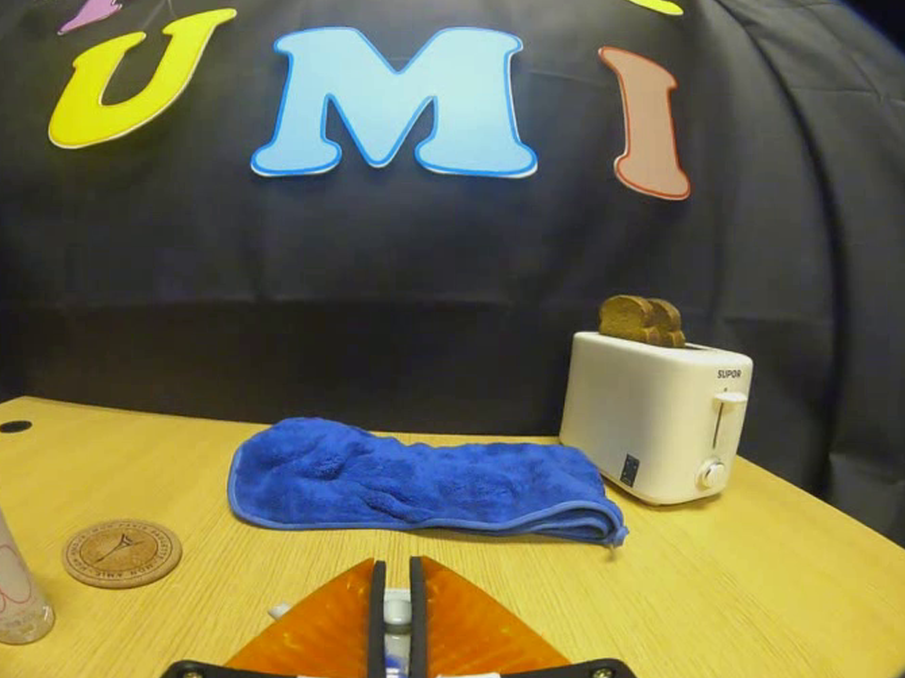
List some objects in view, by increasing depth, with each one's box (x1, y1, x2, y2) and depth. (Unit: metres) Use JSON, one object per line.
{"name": "round wooden coaster", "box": [63, 520, 181, 589], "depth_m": 0.228}
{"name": "white toaster", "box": [559, 331, 752, 505], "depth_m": 0.327}
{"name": "blue towel", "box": [228, 417, 627, 547], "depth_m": 0.370}
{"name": "blue letter M", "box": [251, 27, 538, 178], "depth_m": 0.469}
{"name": "brown letter I", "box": [598, 46, 690, 200], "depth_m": 0.508}

